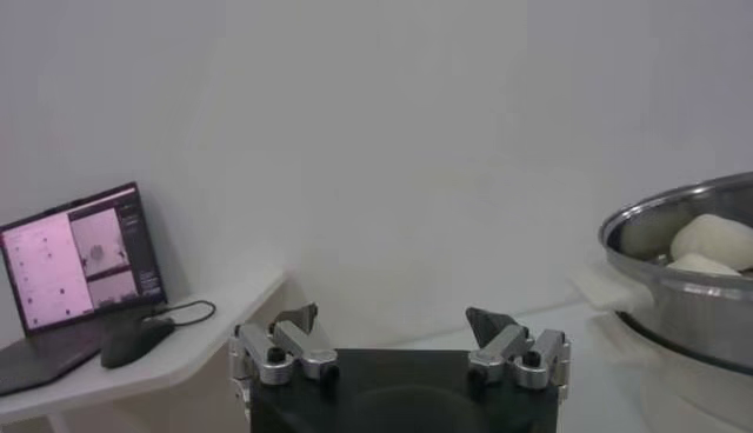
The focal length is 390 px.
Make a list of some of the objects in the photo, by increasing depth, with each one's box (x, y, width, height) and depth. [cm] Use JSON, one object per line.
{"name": "silver steamer pot", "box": [599, 173, 154, 202], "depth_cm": 27.8}
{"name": "white steamed bun", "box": [668, 253, 72, 24], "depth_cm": 36.3}
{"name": "black computer mouse", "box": [101, 319, 74, 49], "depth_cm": 52.5}
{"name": "black laptop", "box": [0, 182, 166, 213], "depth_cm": 79.2}

